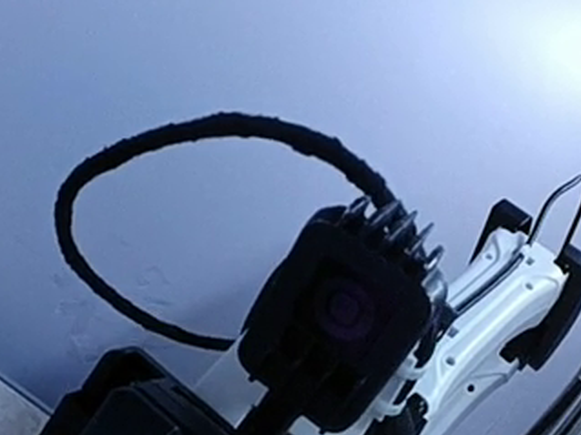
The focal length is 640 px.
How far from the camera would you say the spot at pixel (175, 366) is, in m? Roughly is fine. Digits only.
0.70
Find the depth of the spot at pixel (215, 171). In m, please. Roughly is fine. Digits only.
0.68
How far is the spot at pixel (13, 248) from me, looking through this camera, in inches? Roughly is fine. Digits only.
27
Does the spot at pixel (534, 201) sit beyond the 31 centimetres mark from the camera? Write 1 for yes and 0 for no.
1
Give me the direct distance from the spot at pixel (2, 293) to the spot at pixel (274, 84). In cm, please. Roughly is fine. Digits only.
39
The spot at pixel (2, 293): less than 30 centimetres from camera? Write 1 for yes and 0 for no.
0
